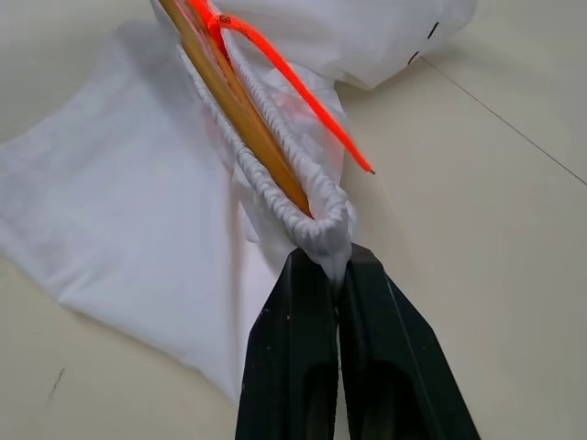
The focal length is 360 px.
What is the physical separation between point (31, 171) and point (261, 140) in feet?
0.705

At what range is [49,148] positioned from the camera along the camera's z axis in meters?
0.245

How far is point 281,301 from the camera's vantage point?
0.068m

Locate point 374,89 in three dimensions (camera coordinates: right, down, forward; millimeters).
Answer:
(67, -102, 283)

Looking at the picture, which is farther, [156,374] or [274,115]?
[156,374]

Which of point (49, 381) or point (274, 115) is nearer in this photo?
point (274, 115)

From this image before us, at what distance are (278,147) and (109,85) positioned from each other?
241 millimetres

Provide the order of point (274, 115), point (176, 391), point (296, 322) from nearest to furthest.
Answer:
point (296, 322)
point (274, 115)
point (176, 391)

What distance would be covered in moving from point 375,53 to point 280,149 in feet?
0.627

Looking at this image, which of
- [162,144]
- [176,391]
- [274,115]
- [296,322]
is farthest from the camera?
[162,144]

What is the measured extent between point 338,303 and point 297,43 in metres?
0.205

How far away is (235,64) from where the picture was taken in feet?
0.391

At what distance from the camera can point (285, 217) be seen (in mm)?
77

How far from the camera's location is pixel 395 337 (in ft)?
0.204

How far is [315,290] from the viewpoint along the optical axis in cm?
6.9

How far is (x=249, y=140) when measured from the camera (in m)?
0.096

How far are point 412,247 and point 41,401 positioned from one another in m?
0.198

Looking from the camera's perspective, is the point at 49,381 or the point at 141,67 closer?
the point at 49,381

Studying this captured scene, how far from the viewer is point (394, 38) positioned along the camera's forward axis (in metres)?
0.245

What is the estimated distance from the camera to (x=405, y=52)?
10.09 inches

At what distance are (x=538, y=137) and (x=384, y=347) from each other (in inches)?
10.46

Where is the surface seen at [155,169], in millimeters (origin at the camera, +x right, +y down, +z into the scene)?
(-86, -33, 233)

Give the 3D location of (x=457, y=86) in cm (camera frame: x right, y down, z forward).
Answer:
(13.4, -10.6, 28.6)
